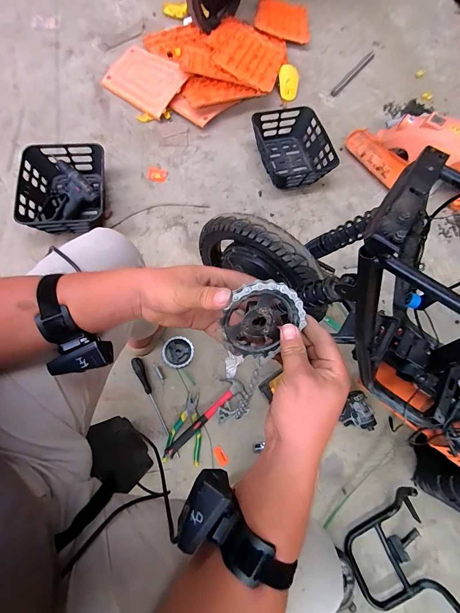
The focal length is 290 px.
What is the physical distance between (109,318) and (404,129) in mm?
1266

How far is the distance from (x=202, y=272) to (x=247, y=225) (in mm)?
330

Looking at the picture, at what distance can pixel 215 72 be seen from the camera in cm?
115.5

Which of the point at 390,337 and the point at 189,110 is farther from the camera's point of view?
the point at 189,110

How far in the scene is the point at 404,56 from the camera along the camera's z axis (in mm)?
1347

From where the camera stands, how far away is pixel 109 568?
324 mm

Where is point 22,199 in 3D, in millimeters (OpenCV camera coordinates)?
(-643, -333, 885)

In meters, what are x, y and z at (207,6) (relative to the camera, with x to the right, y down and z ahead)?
(-0.097, -1.301, 1.235)

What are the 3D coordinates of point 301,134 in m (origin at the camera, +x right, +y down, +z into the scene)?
(0.284, -0.686, 1.134)

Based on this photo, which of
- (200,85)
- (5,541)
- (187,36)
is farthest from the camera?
(187,36)

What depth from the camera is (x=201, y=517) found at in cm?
25.7

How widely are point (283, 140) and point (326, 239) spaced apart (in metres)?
0.726

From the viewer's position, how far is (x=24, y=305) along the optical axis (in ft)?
1.012

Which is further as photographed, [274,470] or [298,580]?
[298,580]

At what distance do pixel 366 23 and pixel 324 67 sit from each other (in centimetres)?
41.2

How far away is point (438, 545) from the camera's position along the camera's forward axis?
733mm

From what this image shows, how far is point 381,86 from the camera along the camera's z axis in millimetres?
1298

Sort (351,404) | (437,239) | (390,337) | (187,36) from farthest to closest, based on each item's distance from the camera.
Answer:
1. (187,36)
2. (437,239)
3. (351,404)
4. (390,337)

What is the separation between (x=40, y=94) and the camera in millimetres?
1208

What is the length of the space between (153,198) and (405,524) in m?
1.247

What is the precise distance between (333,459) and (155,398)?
0.537 meters

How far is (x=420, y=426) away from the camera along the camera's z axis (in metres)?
0.626

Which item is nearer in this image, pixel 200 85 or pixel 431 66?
pixel 200 85
